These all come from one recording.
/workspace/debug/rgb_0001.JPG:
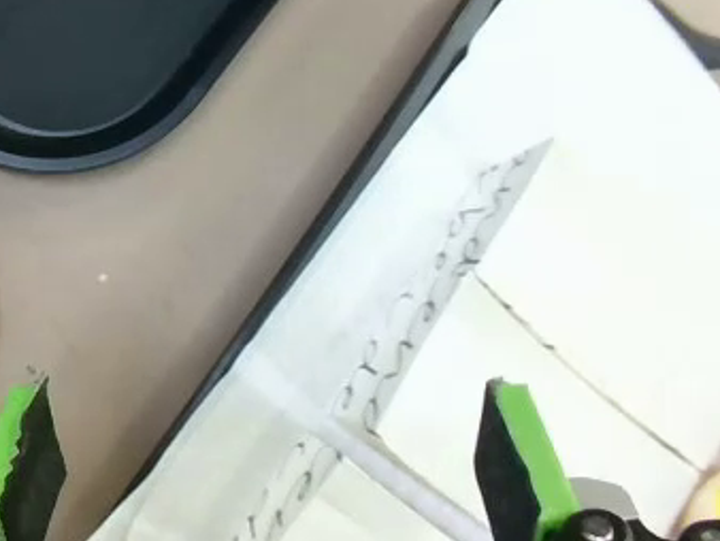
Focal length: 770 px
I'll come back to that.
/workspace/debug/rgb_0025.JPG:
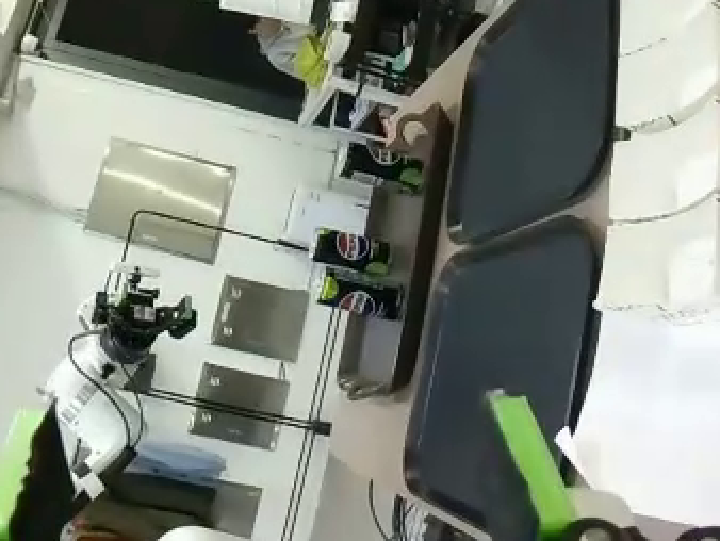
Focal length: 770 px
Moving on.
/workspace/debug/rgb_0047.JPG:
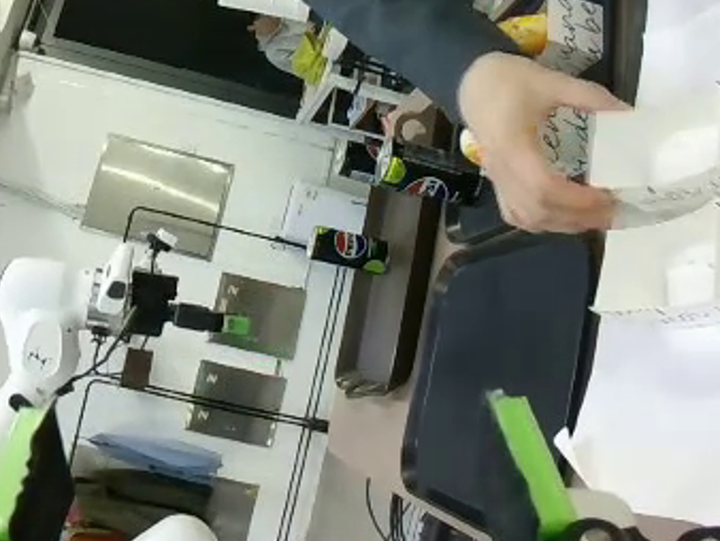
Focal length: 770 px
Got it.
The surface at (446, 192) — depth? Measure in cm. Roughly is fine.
85 centimeters

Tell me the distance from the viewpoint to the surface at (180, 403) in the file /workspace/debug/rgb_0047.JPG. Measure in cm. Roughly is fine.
377 centimeters

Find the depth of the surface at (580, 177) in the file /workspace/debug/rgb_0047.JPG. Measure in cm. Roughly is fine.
62 centimeters

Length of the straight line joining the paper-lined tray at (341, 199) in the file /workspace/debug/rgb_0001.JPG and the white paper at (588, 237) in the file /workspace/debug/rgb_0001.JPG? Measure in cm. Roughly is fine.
9 centimeters

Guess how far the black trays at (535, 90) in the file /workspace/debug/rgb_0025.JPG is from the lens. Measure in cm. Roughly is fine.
72 centimeters

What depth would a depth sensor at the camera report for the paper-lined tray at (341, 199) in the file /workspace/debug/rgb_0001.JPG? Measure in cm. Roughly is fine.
26 centimeters

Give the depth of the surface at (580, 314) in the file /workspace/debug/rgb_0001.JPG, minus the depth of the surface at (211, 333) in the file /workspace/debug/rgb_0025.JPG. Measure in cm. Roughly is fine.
-367 centimeters

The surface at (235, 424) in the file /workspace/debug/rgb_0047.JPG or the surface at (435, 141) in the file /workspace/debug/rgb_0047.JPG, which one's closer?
The surface at (435, 141) in the file /workspace/debug/rgb_0047.JPG

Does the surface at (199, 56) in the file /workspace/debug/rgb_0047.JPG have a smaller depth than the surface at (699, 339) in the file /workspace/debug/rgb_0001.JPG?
No

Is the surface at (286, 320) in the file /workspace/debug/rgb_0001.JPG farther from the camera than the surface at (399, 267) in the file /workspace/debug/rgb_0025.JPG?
No

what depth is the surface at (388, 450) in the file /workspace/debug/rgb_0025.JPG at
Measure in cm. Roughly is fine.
92 centimeters

